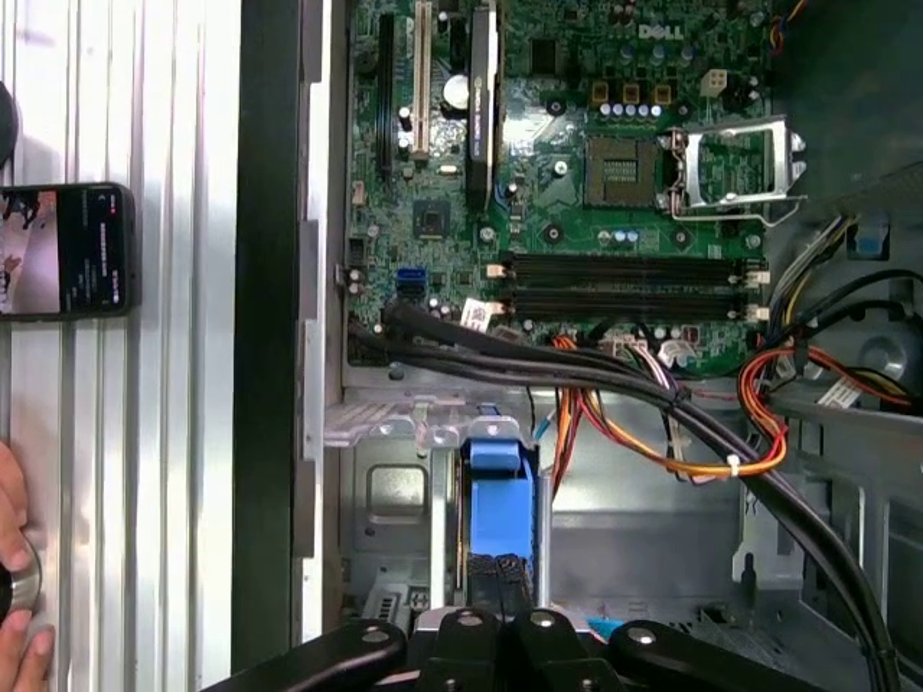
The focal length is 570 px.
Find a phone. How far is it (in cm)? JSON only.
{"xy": [65, 234], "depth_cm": 33.3}
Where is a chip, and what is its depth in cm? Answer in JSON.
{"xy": [620, 172], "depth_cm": 33.4}
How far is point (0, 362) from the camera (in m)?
0.35
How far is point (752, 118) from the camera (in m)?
0.32
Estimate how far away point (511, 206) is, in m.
0.33
